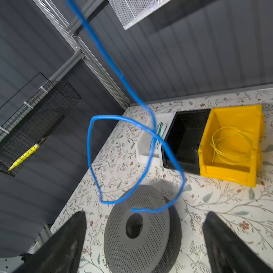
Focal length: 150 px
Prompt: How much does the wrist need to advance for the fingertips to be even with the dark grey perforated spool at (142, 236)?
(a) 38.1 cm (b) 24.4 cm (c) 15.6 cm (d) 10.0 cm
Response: c

